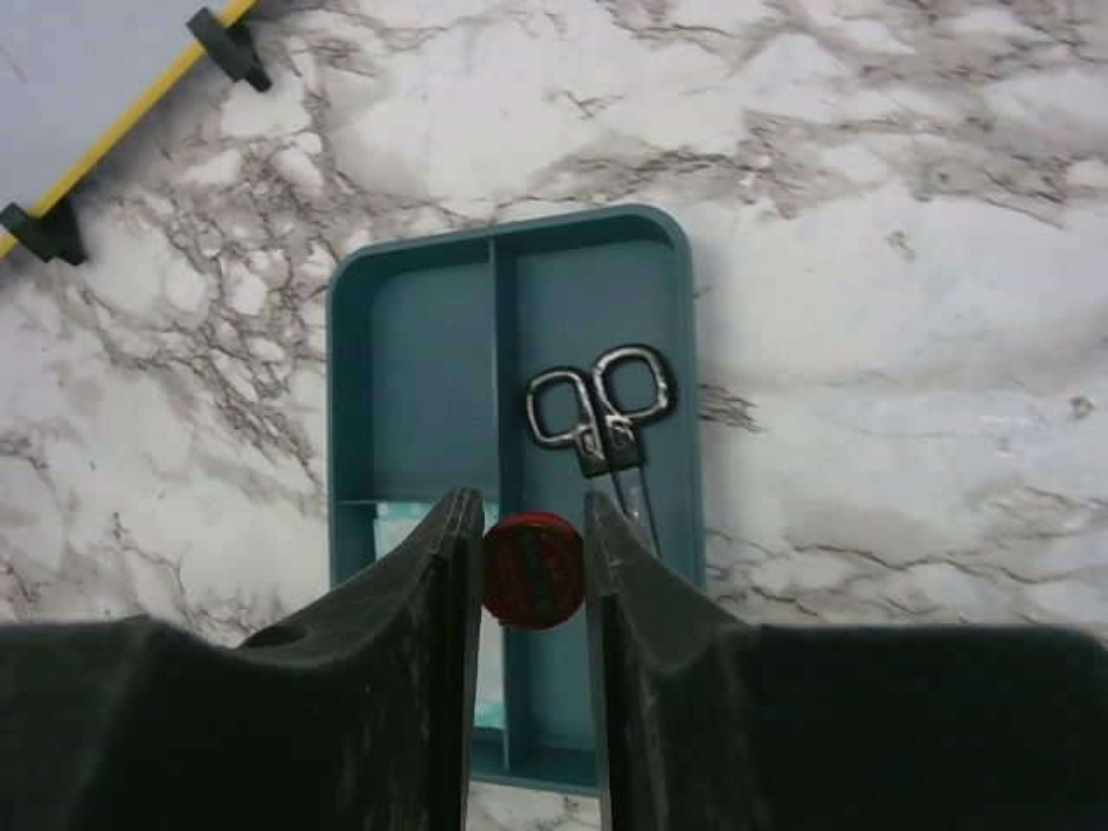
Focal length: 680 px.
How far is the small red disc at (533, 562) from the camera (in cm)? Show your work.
Physical size ≈ 2.7 cm
Endpoints: (532, 511), (535, 630)
Size in pixels = sqrt((535 - 532)^2 + (630 - 511)^2) = 119 px
Depth = focal length * physical size / size in pixels = 680 * 2.7 / 119 = 15.4 cm
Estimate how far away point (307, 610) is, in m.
0.08
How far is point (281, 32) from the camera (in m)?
0.34
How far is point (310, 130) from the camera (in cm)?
33.5
